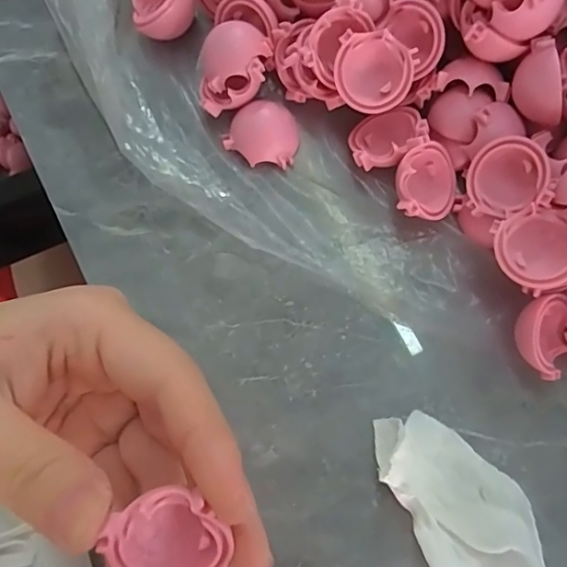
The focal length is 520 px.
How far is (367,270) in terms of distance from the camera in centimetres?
21.0

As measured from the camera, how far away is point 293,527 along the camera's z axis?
19.6 cm

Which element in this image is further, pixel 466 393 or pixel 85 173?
pixel 85 173

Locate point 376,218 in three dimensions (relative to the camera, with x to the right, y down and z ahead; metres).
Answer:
(0.039, -0.027, 0.214)

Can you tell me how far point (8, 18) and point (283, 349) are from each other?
0.197 m

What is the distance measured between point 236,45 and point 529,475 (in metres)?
0.204

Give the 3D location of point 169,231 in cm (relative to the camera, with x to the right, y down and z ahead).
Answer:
(-4.7, -2.2, 22.1)

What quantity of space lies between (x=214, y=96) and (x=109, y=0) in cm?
5.8

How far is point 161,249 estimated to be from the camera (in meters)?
0.220

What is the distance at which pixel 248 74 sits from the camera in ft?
0.681

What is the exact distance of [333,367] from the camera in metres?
0.206

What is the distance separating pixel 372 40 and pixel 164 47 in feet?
0.318

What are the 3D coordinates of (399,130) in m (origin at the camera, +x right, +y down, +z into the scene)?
(0.048, -0.063, 0.208)

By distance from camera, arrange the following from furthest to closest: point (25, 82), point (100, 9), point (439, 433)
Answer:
point (25, 82) → point (100, 9) → point (439, 433)

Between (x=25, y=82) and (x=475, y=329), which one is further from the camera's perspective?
(x=25, y=82)

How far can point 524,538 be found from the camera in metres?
0.181

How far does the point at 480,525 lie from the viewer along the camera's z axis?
183 mm

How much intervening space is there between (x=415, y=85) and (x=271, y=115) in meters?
0.060

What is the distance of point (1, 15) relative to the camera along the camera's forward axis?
24.6cm

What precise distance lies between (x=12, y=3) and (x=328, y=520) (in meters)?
0.264

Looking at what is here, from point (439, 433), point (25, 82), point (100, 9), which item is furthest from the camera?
point (25, 82)

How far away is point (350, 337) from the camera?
20.7 centimetres

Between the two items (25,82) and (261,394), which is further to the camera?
(25,82)
